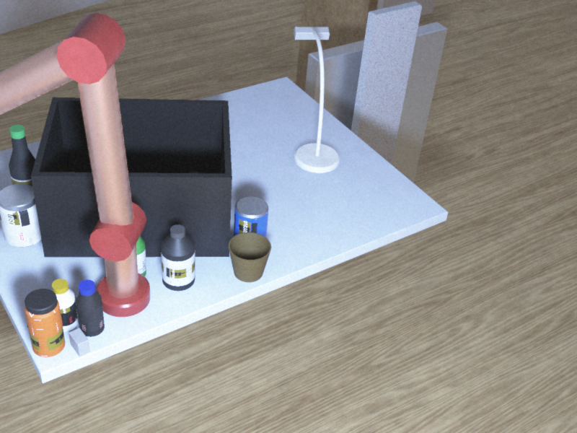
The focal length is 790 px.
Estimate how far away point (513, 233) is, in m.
3.229
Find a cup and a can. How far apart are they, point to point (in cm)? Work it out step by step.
Cup: pixel (249, 250), depth ≈ 173.3 cm
Can: pixel (251, 216), depth ≈ 170.4 cm
Difference in the image plane ≈ 7.6 cm
Depth difference = 173.3 - 170.4 = 2.9 cm
Straight-line distance = √(difference in the image plane² + depth difference²) = √(7.6² + 2.9²) = 8.1 cm
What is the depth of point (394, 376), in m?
2.607
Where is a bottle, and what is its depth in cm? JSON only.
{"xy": [65, 304], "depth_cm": 151.4}
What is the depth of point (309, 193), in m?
1.959
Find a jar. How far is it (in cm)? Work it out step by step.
Pixel: (45, 322)
Edges: (28, 326), (61, 319)
Size in pixels = √((61 - 28)² + (326 - 319)²) = 34 px
Real size ≈ 5.9 cm
Depth = focal length × real size / size in pixels = 790 × 5.9 / 34 = 137.1 cm
